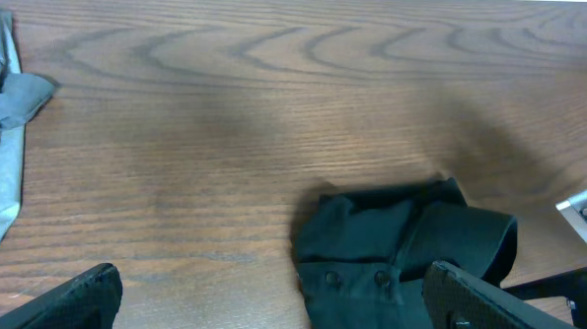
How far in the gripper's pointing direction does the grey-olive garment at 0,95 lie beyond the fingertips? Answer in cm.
Measured along the approach axis, the fingertips are short of the grey-olive garment at 0,95 by 22 centimeters.

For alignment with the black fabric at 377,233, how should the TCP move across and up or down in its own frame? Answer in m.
The sideways and vertical offset from the gripper's axis to the black fabric at 377,233 is 0.10 meters right and 0.12 meters down.

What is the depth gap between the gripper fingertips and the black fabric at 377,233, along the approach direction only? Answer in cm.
The approach-axis offset between the TCP and the black fabric at 377,233 is 17 centimeters.

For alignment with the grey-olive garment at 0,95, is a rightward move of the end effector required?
no

